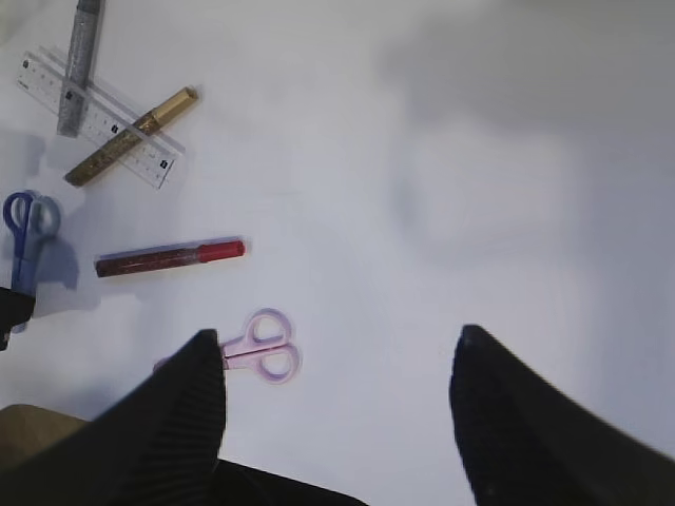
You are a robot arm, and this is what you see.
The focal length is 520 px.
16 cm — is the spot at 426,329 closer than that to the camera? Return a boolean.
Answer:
False
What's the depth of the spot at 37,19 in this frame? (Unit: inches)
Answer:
Looks like 17.0 in.
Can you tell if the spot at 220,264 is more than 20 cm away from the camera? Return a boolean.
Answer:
True
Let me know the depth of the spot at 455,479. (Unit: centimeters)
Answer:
It's about 34.8 cm away.
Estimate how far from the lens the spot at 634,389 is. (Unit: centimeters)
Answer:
Around 30.9 cm.
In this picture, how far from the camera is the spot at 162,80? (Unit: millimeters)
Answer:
Somewhere near 398 mm.
